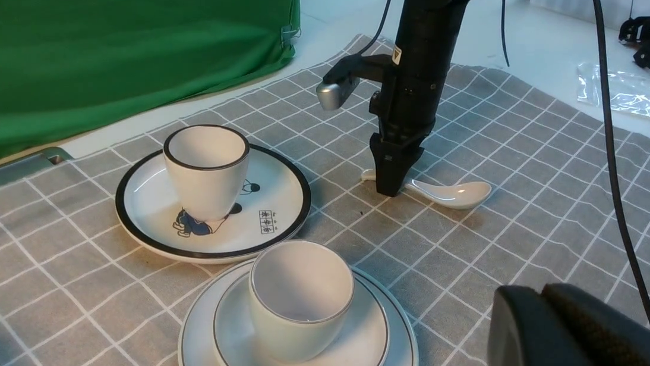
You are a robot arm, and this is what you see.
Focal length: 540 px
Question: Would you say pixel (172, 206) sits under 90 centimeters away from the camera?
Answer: yep

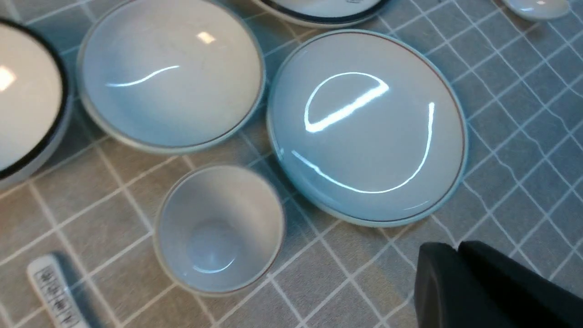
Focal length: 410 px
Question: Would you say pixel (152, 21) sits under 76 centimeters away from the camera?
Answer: yep

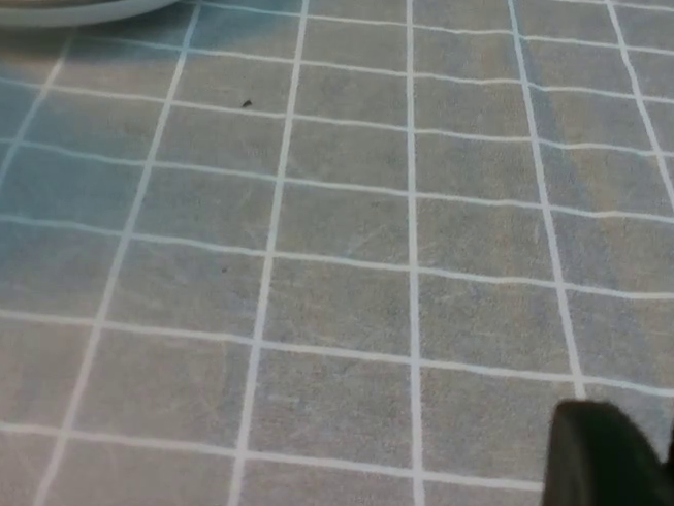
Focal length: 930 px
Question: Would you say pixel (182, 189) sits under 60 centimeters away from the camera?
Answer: yep

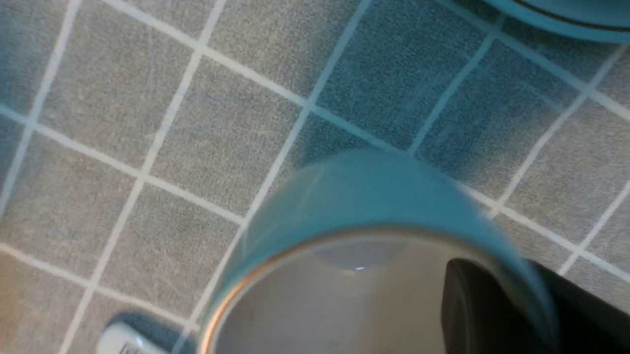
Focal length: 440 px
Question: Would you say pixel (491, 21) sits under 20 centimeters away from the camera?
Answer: yep

